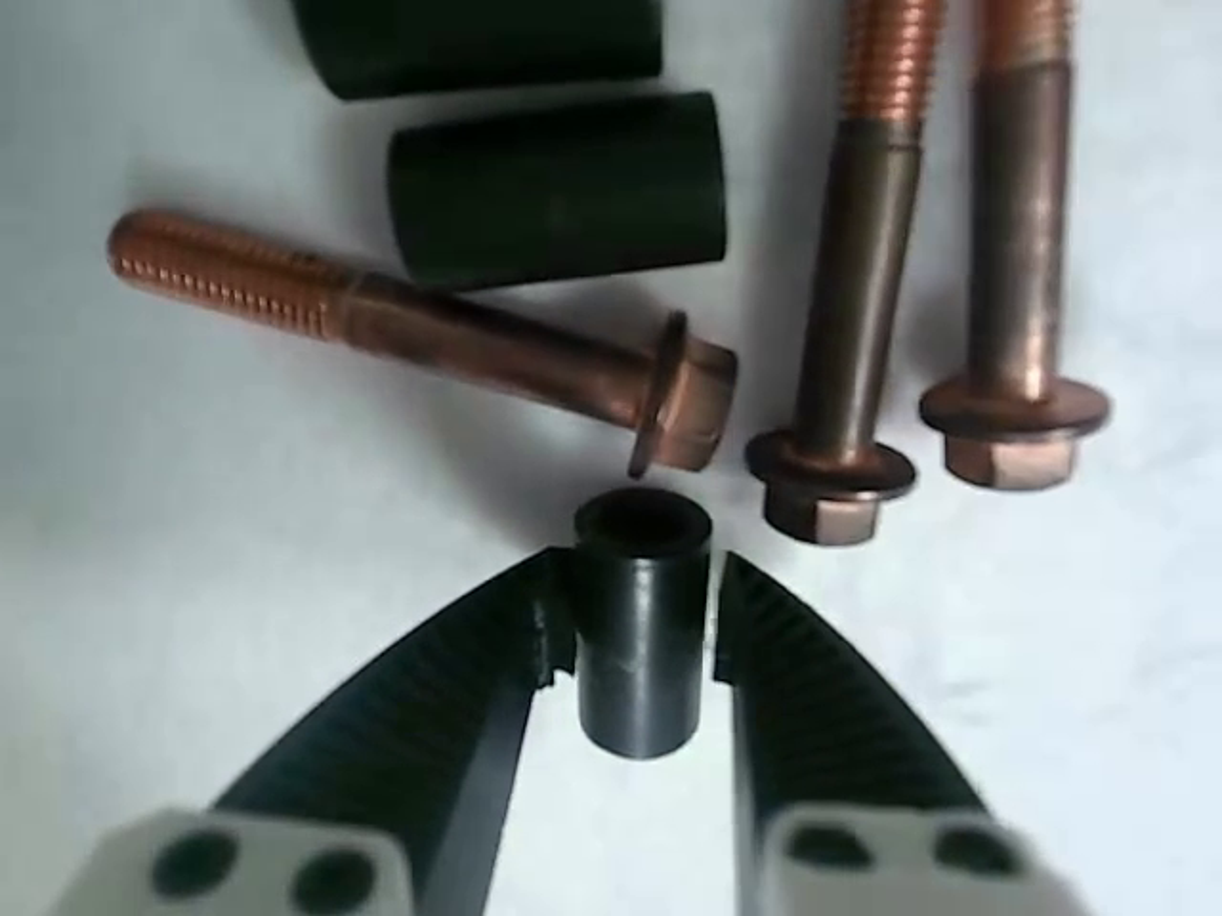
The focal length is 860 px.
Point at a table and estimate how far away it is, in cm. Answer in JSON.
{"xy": [193, 537], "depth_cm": 12.6}
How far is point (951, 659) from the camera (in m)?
0.130
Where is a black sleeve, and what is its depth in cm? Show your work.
Pixel: (644, 659)
Edges: (635, 758), (645, 487)
Apparent span = sqrt((645 - 635)^2 + (758 - 487)^2) = 271 px
Actual span ≈ 3.7 cm
Depth = focal length * actual span / apparent span = 860 * 3.7 / 271 = 11.7 cm
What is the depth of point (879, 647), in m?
0.130
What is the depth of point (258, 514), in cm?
12.4
